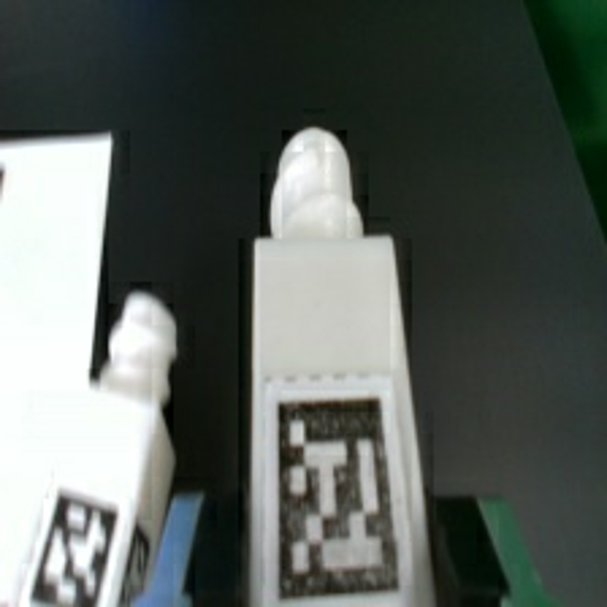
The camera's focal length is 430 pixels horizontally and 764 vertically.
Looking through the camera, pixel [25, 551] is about 15.4 cm away.
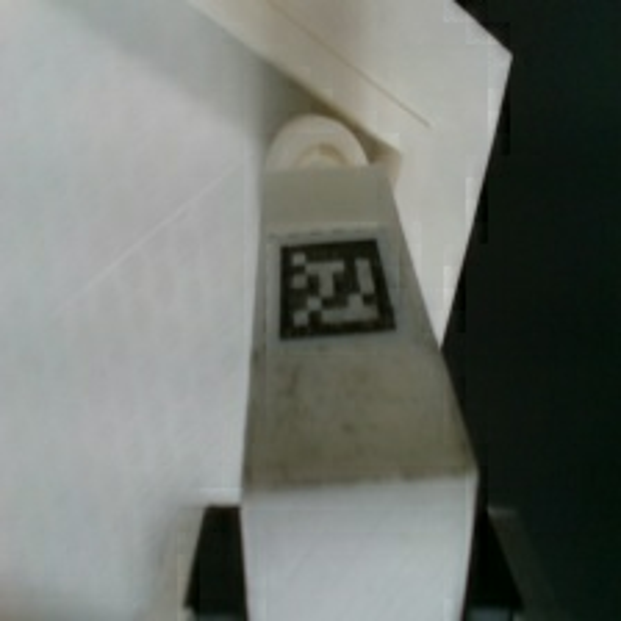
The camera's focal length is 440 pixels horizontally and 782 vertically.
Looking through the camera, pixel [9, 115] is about 13.2 cm away.
